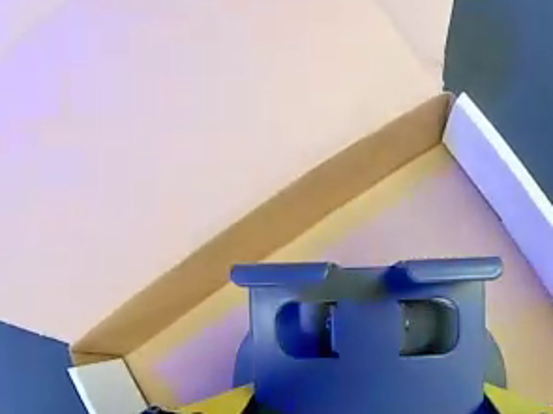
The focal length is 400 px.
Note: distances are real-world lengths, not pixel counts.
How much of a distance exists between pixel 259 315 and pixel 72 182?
97 millimetres

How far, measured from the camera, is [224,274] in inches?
6.47

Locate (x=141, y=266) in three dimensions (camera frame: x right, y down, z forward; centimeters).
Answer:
(-5.1, 2.1, 14.1)

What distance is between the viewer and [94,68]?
5.55 inches

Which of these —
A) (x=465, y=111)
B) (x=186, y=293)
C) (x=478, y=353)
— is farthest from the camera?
(x=186, y=293)

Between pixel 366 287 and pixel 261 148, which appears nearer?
pixel 366 287

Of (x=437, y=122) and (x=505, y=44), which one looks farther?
(x=505, y=44)

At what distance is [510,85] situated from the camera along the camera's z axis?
0.162 metres

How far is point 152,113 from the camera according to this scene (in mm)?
138

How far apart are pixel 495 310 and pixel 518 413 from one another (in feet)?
0.273

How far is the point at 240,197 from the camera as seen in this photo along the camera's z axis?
0.450ft

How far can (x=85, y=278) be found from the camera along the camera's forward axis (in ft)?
0.468

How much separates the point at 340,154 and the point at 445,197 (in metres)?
0.055

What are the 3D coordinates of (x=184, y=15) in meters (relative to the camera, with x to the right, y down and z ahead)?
(-0.039, -0.073, 0.138)

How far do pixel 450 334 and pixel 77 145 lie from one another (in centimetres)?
14.5

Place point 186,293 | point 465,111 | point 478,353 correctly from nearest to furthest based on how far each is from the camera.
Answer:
1. point 478,353
2. point 465,111
3. point 186,293

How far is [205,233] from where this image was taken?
13.9 cm

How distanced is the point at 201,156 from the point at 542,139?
15.0 cm

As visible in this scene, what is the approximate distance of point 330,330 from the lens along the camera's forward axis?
94mm

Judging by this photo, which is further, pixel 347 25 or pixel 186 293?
pixel 186 293

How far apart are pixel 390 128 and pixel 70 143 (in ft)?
0.407

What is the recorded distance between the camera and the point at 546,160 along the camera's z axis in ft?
0.492

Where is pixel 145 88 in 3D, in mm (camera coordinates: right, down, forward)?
(-51, -44, 139)
